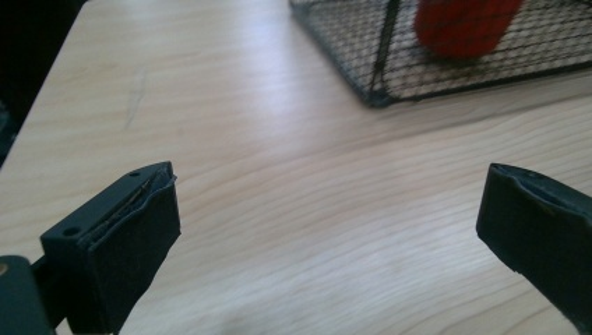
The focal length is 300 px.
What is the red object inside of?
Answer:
The red object is in the black wire mesh basket.
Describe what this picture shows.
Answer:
A robot gripper's two dark fingers are over a light wood-grain surface, with part of a black wire mesh basket and a red object visible at the top right.
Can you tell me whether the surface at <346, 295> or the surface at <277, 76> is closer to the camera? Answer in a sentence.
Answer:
That would be the surface at <346, 295>.
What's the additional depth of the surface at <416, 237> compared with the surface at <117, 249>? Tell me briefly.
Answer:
Around 9.1cm, I think.
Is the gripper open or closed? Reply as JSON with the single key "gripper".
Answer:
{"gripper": "open"}
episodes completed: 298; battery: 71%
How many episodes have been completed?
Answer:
298 episodes have been completed.
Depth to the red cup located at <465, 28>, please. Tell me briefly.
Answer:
About 23.8cm from the camera.
